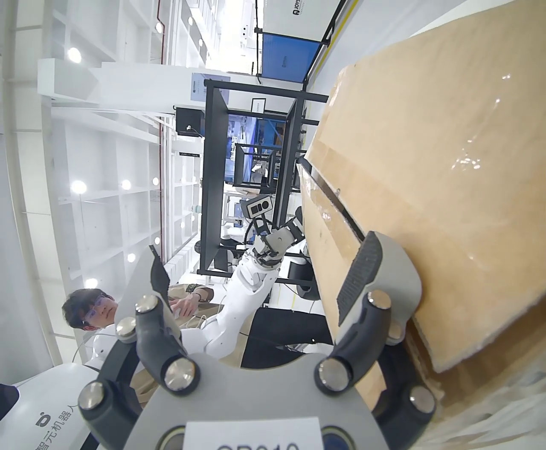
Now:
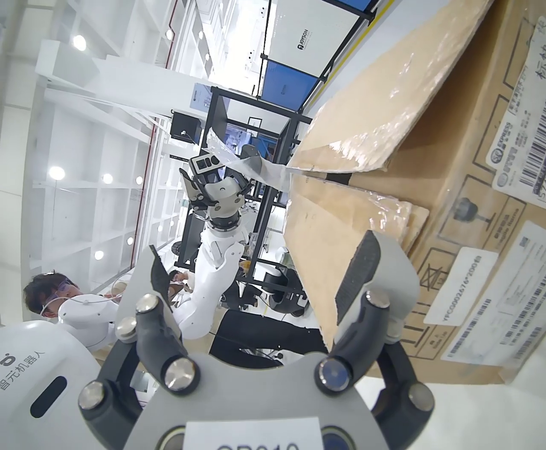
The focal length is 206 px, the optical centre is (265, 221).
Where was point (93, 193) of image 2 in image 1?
[115, 201]
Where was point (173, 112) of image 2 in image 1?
[175, 108]
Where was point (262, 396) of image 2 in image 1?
on the gripper
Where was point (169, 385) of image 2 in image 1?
on the gripper
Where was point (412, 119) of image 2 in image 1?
moved
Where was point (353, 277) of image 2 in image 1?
on the gripper
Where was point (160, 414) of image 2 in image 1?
on the gripper
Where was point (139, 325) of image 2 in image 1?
on the gripper
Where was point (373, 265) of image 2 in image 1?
on the gripper
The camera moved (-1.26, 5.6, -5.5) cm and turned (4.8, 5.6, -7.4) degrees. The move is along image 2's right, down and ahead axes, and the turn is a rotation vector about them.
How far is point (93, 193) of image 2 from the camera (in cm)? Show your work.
Match in image 1: (115, 201)
Lens distortion: small
Without the rotation = (115, 201) rotated by (-4.8, -5.6, 7.4) degrees = (86, 196)
Disparity in x = 86 − 93 = -7 px, too small to triangulate
Depth ≈ 412.5 cm
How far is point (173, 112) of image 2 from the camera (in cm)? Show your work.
Match in image 1: (175, 108)
Lens distortion: small
Without the rotation = (175, 108) rotated by (-4.8, -5.6, 7.4) degrees = (169, 113)
Disparity in x = 169 − 173 = -4 px, too small to triangulate
Depth ≈ 332.7 cm
